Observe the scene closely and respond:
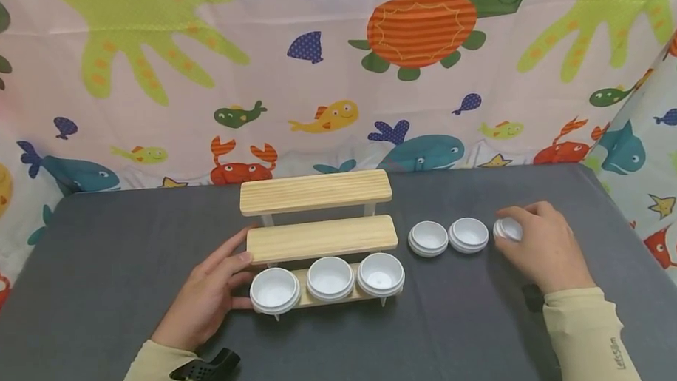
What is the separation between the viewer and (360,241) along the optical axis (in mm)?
468

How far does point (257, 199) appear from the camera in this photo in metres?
0.474

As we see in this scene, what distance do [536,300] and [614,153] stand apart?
473 mm

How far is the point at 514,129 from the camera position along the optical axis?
2.078ft

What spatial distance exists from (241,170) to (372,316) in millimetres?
371

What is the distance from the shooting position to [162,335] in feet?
1.361

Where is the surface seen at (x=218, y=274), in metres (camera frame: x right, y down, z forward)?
(-0.146, 0.114, 0.443)

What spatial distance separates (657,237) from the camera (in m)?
0.579

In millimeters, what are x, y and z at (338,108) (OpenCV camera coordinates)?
(0, -144, 575)

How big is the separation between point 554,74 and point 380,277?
1.438ft

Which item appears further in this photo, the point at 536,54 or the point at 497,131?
the point at 497,131

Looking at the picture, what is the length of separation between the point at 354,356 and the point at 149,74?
0.508 metres

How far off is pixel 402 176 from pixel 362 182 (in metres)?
0.246

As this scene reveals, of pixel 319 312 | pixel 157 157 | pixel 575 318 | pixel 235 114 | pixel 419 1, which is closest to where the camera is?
pixel 575 318

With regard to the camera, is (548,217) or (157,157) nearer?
(548,217)

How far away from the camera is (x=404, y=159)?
0.681m

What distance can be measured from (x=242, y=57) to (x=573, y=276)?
1.705 ft

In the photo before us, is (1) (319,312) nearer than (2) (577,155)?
Yes

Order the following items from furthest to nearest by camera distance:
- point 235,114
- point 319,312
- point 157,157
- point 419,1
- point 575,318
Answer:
point 157,157
point 235,114
point 319,312
point 419,1
point 575,318

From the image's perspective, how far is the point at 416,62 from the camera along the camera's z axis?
0.517m

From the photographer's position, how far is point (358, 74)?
0.530 metres

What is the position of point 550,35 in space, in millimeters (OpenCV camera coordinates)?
(298, -241, 495)

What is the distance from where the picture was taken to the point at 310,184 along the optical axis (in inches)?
19.25
